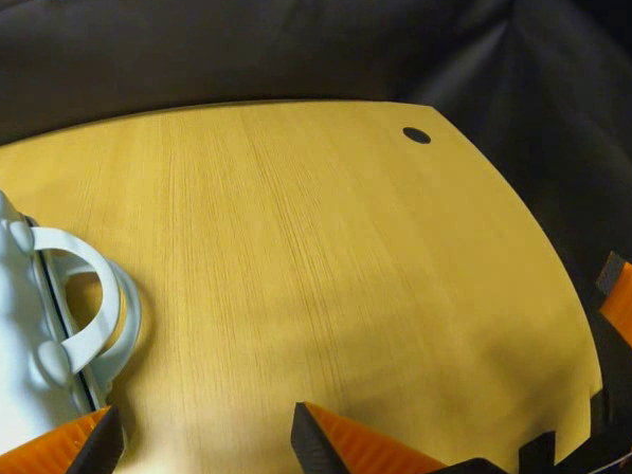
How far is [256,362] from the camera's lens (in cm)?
25.7

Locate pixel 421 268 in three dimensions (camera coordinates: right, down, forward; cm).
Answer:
(11.7, 3.4, 35.7)

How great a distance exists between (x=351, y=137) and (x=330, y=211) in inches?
7.28

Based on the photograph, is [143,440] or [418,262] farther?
[418,262]

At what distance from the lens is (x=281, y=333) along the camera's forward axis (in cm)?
27.7

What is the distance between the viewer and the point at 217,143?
0.436m

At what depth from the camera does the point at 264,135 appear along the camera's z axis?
465 millimetres

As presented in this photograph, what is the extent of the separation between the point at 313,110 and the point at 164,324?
454 millimetres

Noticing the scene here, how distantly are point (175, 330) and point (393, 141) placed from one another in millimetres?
443

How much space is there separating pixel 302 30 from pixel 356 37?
3.54 inches

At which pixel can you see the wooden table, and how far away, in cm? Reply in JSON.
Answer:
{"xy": [320, 261], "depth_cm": 33.4}

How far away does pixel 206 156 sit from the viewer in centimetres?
41.4

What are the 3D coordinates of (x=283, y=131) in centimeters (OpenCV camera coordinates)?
(-3.9, -17.6, 47.9)

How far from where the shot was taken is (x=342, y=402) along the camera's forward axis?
9.94 inches

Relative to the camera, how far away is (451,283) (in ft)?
1.162

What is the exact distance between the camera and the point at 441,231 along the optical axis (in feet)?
1.317

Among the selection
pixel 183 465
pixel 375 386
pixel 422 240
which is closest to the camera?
pixel 183 465

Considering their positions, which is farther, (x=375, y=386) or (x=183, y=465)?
(x=375, y=386)
